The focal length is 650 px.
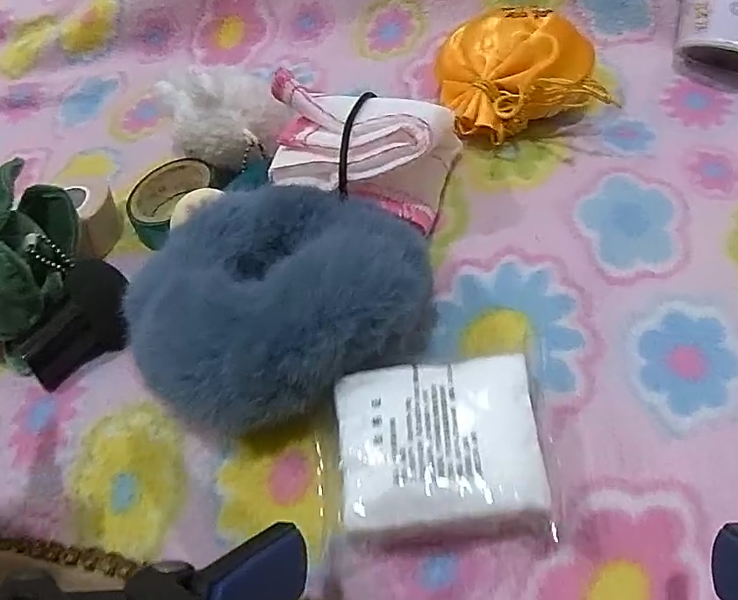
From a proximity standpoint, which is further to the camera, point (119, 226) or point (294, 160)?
point (119, 226)

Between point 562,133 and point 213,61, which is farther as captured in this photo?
point 213,61

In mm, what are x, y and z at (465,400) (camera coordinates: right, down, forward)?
(27, 29, 185)

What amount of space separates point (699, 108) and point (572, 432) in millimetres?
209

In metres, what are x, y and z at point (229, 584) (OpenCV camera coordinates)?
(-0.025, 0.046, 0.100)

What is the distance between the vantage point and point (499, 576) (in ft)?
0.604

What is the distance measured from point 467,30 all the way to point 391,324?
195 mm

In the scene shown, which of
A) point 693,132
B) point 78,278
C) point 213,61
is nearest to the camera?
point 78,278

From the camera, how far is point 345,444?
0.185 metres

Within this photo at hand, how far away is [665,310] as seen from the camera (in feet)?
0.746

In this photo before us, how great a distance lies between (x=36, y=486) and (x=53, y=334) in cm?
6.0

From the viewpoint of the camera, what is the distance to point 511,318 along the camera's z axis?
0.237m

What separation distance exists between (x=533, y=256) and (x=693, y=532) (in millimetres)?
125

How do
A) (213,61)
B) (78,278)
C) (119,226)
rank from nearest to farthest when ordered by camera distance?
(78,278)
(119,226)
(213,61)

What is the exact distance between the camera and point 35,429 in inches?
9.58

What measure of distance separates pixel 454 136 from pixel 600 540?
0.186 meters

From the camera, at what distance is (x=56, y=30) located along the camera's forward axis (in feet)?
1.427

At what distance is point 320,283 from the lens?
19.9cm

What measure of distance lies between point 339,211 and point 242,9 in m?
0.260

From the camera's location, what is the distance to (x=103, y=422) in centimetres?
23.6

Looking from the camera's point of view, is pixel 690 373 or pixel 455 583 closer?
pixel 455 583

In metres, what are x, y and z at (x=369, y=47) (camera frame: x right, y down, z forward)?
(-0.006, -0.156, 0.389)

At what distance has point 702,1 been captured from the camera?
0.298 metres
